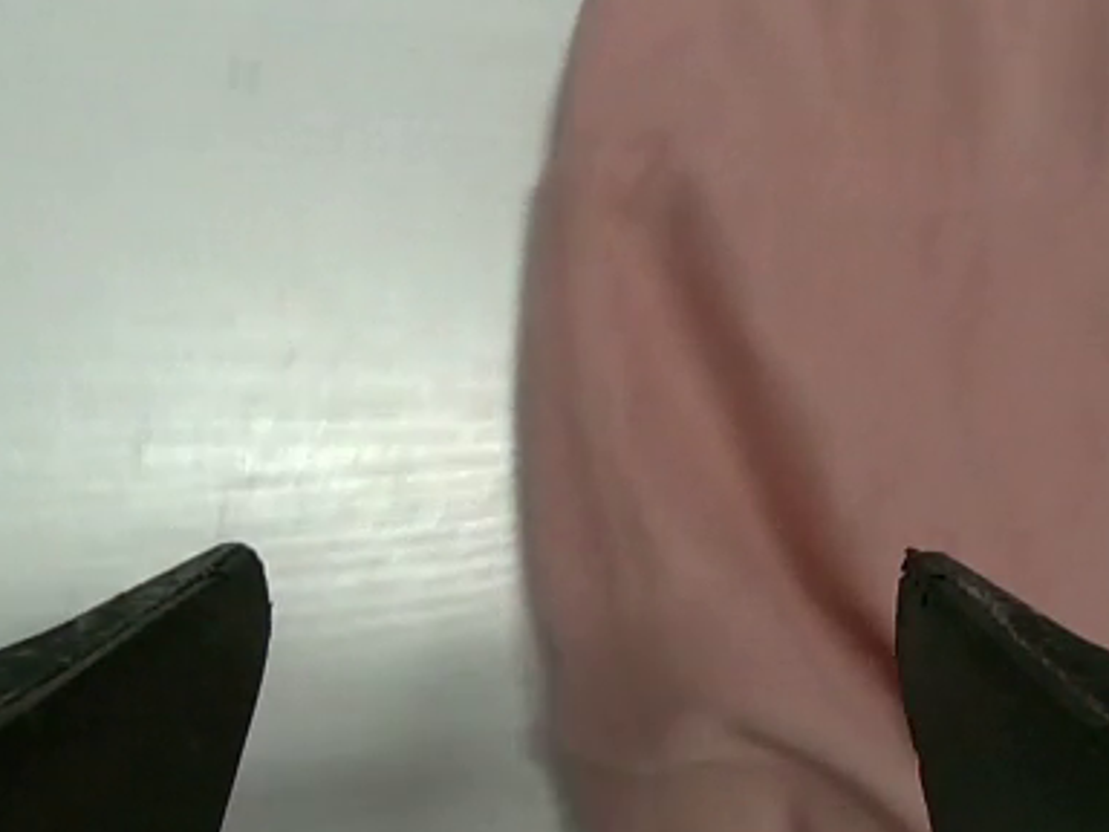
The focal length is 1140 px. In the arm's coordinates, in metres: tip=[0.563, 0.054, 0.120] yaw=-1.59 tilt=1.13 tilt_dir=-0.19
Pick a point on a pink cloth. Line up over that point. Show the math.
Pink cloth: at (931, 249)
Going straight down, the gripper lands at: (442, 617)
Offset right in the picture ≈ 0.116 m
Offset up in the picture ≈ 0.092 m
Picture right, in the arm's axes = (cos(yaw), sin(yaw)) = (cos(-1.59), sin(-1.59)) = (-0.019, -1.000)
Picture up, in the arm's axes = (-sin(yaw), cos(yaw)) = (1.000, -0.019)
Move = offset right * picture right + offset up * picture up = 0.116 * (-0.019, -1.000) + 0.092 * (1.000, -0.019) = (0.090, -0.118) m
Target = tip + move = (0.563, 0.054) + (0.090, -0.118) = (0.653, -0.064) m
Distance to move = sqrt(0.090^2 + (-0.118)^2) = 0.148 m
Lined up to begin with (within 0.02 m)? 0.148 >= 0.02, so no
